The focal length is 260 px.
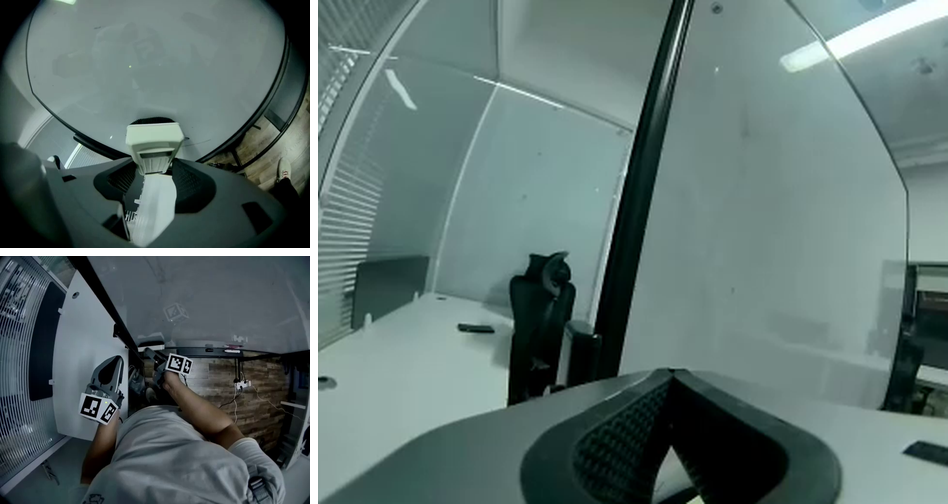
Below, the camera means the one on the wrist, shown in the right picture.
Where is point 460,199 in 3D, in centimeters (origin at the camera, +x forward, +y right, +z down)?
(171.1, -123.8, -35.6)

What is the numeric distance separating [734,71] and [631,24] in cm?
240.9

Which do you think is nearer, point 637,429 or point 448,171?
point 637,429

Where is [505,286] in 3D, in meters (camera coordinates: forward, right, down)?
(1.833, -0.924, 0.253)

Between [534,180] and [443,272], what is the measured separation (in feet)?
3.057

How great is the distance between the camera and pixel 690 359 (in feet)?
0.706

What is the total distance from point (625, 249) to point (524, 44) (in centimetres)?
216.1

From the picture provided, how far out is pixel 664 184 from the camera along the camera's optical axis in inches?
7.80

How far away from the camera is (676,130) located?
0.662ft

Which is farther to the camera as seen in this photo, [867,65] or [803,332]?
[867,65]

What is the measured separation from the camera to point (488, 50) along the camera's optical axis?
4.520 ft

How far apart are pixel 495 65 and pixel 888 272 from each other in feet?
8.039

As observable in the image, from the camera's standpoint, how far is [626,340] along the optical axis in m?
0.187

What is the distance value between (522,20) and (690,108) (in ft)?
7.063

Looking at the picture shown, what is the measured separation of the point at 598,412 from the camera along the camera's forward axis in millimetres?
78

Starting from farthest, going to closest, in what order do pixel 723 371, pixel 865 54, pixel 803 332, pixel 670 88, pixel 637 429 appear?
pixel 865 54
pixel 803 332
pixel 723 371
pixel 670 88
pixel 637 429

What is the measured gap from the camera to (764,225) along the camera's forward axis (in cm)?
25.5

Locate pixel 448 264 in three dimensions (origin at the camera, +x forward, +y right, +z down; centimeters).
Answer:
(168.4, -129.9, 9.4)

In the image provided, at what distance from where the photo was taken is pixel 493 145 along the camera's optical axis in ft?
5.838

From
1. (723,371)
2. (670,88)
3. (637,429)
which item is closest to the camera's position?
(637,429)

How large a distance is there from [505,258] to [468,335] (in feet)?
2.569

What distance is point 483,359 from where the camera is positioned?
0.956 metres

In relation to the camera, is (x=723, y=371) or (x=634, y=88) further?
(x=634, y=88)
